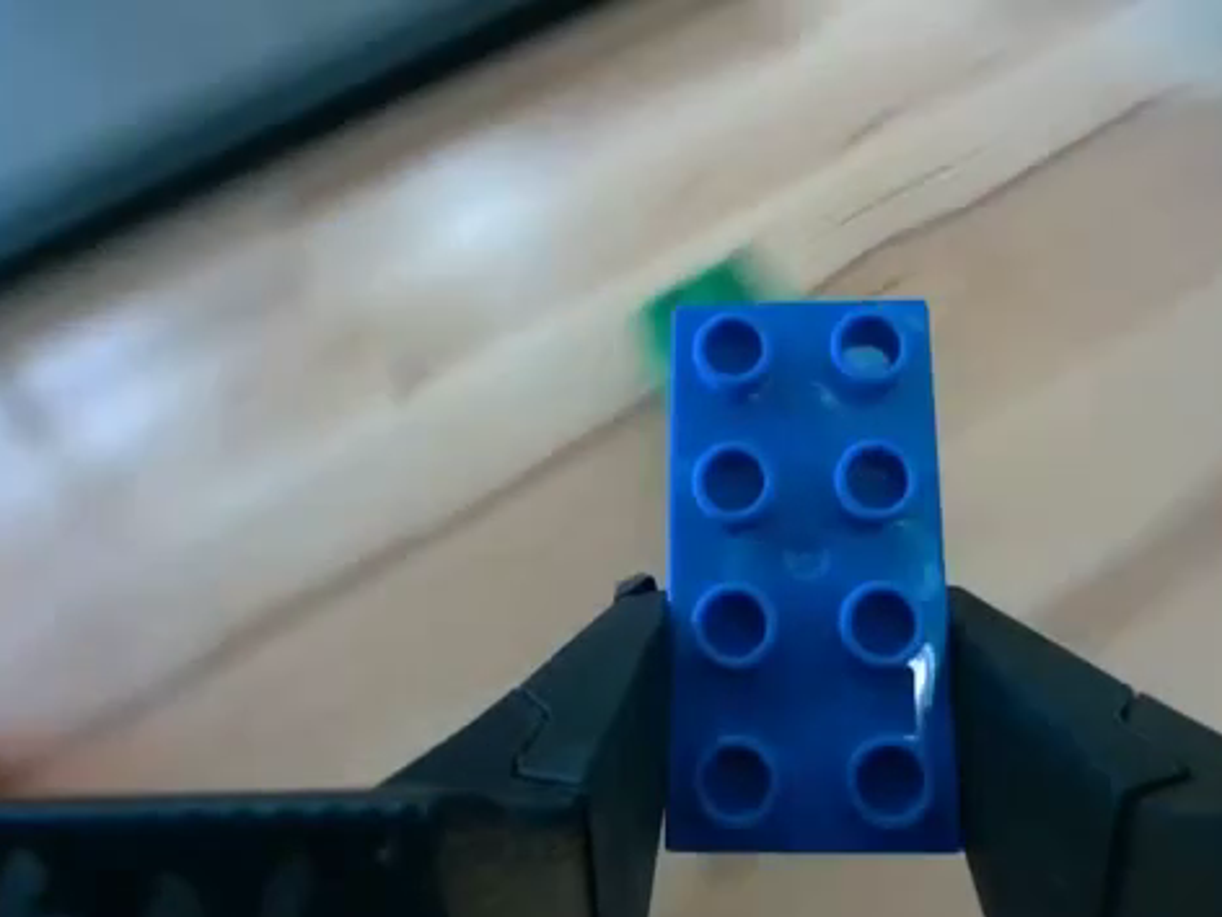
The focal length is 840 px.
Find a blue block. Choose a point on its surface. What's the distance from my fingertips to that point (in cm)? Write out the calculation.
Where the fingertips would meet: pixel (802, 621), depth ≈ 11.0 cm
Blue block: pixel (811, 716), depth ≈ 8.9 cm
Ahead = object depth - fingertip depth = 8.9 - 11.0 = -2.1 cm
Right of the fingertips ≈ -0.1 cm
Down from the fingertips ≈ 0.7 cm
Straight-line distance = sqrt(ahead^2 + right^2 + down^2) = sqrt((-2.1)^2 + (-0.1)^2 + 0.7^2) = 2.2 cm
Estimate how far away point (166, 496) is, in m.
0.214
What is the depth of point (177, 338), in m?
0.235
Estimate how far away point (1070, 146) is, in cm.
23.6
